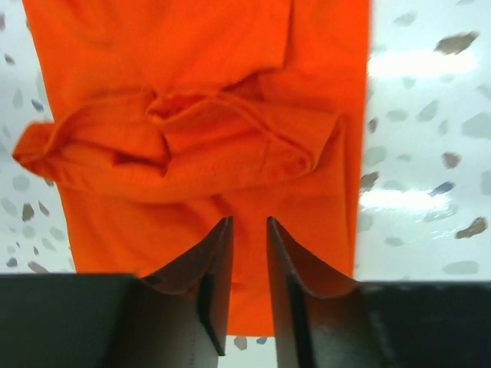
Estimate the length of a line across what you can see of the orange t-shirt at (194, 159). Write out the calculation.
Real size: about 22.1 cm
Endpoints: (16, 149), (358, 170)
Apparent size = sqrt((358 - 16)^2 + (170 - 149)^2) = 343 px
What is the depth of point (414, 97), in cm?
17.7
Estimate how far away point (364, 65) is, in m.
0.173
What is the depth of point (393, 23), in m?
0.168
